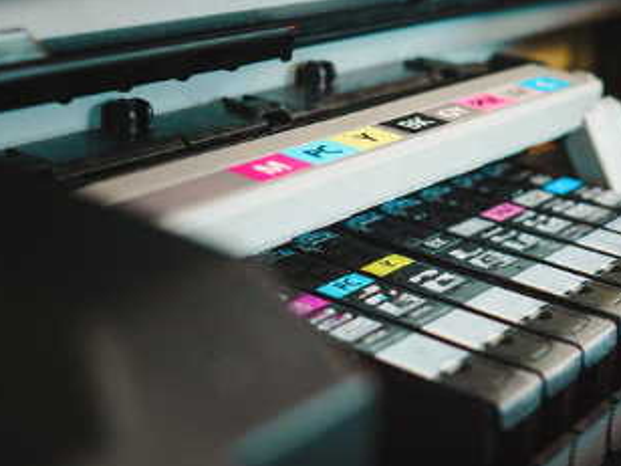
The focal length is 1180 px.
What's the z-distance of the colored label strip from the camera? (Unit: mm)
261

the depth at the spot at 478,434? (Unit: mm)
197

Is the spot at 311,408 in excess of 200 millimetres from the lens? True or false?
False.

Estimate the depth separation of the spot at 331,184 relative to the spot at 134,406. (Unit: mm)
96

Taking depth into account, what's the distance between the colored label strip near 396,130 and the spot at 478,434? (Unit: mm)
84

